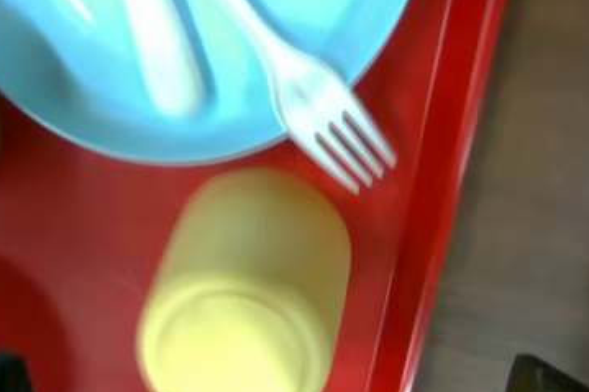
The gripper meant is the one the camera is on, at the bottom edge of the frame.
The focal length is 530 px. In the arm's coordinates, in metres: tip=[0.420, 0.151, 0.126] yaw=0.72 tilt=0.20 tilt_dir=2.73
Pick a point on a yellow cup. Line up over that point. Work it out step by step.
Yellow cup: at (240, 322)
Where the gripper would land: (283, 240)
Gap right in the picture ≈ -0.010 m
Gap up in the picture ≈ -0.016 m
Picture right, in the arm's axes = (cos(yaw), sin(yaw)) = (cos(0.72), sin(0.72)) = (0.752, 0.659)
Picture up, in the arm's axes = (-sin(yaw), cos(yaw)) = (-0.659, 0.752)
Move = gap right × picture right + gap up × picture up = -0.010 × (0.752, 0.659) + (-0.016) × (-0.659, 0.752) = (0.003, -0.019) m
New position = tip + move = (0.420, 0.151) + (0.003, -0.019) = (0.423, 0.132) m
Distance to move = √(0.003² + (-0.019)²) = 0.019 m
Lined up already (within 0.02 m)? 0.019 < 0.02, so yes
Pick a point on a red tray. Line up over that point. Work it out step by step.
Red tray: at (28, 274)
Where the gripper would land: (283, 240)
Gap right in the picture ≈ -0.124 m
Gap up in the picture ≈ -0.047 m
Picture right, in the arm's axes = (cos(yaw), sin(yaw)) = (cos(0.72), sin(0.72)) = (0.752, 0.659)
Picture up, in the arm's axes = (-sin(yaw), cos(yaw)) = (-0.659, 0.752)
Move = gap right × picture right + gap up × picture up = -0.124 × (0.752, 0.659) + (-0.047) × (-0.659, 0.752) = (-0.062, -0.117) m
New position = tip + move = (0.420, 0.151) + (-0.062, -0.117) = (0.358, 0.034) m
Distance to move = √((-0.062)² + (-0.117)²) = 0.132 m
Lined up already (within 0.02 m)? 0.132 ≥ 0.02, so no
